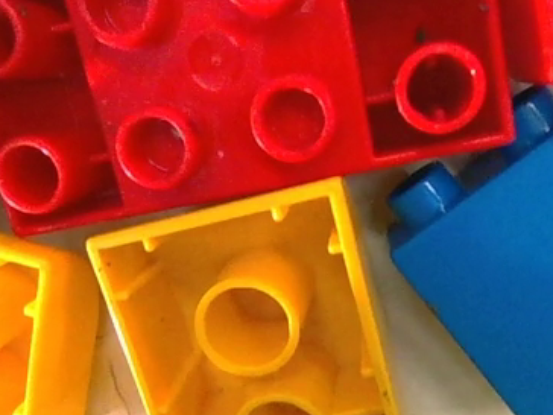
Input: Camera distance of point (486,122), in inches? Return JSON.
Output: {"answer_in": 2.7}
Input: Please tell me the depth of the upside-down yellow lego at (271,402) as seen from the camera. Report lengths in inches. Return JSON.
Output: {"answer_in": 3.0}
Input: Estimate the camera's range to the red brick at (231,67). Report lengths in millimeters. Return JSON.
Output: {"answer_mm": 69}
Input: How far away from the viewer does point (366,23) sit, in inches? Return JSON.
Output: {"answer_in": 2.8}
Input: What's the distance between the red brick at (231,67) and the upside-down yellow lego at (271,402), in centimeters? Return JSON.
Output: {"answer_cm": 4.2}
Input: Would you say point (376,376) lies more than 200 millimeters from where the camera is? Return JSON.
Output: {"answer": false}
